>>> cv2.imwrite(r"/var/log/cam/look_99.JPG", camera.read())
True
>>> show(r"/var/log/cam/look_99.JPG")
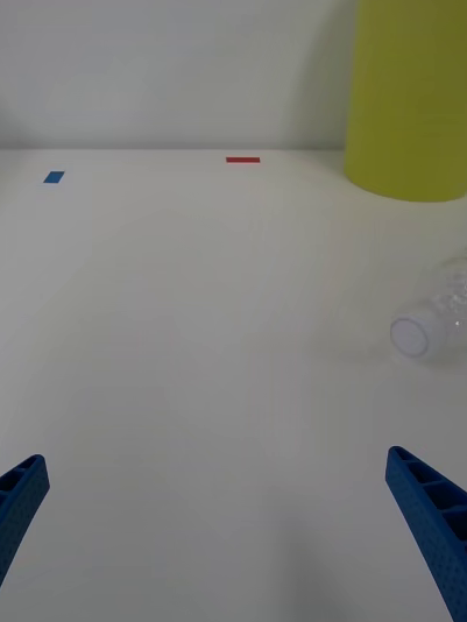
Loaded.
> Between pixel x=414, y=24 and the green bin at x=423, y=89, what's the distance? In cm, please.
5.7
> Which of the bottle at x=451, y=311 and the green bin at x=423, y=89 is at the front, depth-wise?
bottle
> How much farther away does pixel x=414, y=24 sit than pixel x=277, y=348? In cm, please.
8.8
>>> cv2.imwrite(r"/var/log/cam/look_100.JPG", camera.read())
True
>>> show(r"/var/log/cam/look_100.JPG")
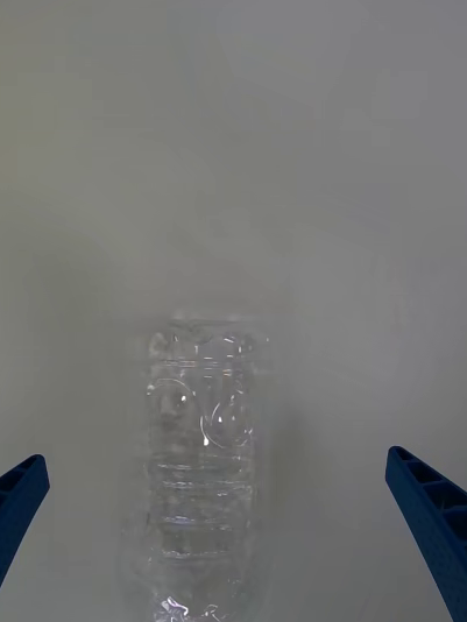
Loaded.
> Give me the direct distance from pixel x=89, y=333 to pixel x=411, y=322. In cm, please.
15.3
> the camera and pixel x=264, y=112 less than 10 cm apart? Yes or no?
No
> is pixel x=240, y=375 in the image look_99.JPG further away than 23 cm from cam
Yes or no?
Yes
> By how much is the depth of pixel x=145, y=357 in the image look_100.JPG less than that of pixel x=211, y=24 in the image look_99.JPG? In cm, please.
35.5
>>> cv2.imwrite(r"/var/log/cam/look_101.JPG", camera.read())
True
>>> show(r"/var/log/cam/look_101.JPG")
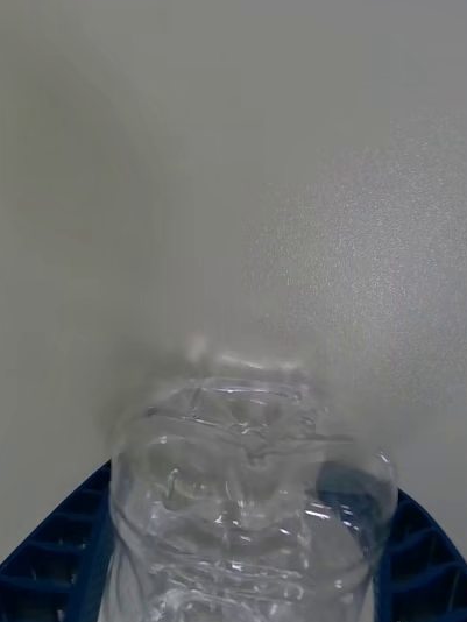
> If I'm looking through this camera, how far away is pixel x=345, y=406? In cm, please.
13.0
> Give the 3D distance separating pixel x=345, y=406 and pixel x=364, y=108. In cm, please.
7.9
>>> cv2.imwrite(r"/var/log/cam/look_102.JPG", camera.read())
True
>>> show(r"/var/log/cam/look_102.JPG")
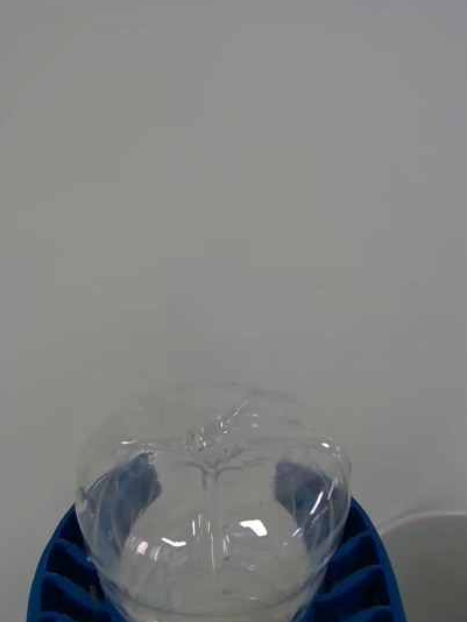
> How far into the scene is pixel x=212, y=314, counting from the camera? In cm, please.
25.7
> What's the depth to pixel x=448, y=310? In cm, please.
36.7
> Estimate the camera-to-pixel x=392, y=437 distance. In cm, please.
35.7
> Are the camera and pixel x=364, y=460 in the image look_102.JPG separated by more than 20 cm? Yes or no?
Yes
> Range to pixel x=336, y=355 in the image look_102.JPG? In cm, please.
31.1
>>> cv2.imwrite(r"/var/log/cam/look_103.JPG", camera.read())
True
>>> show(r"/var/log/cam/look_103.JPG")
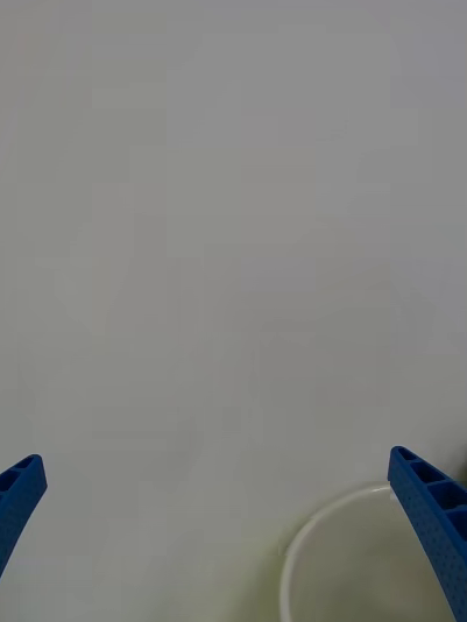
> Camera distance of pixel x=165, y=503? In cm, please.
29.2
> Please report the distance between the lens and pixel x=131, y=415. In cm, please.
26.6
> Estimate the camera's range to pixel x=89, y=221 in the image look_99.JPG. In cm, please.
49.2
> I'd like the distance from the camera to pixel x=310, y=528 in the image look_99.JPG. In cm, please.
23.5
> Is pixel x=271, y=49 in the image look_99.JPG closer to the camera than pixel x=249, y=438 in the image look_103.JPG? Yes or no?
No
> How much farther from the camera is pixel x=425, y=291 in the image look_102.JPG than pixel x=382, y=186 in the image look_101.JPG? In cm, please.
22.9
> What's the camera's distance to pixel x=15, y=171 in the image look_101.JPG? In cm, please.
12.4
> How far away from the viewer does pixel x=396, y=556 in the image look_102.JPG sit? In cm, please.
37.6
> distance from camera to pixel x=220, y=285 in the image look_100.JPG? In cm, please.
22.0
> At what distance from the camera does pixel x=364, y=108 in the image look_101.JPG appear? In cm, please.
11.8
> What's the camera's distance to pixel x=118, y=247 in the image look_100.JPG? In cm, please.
22.3
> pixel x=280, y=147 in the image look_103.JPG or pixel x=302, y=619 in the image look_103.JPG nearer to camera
pixel x=280, y=147 in the image look_103.JPG
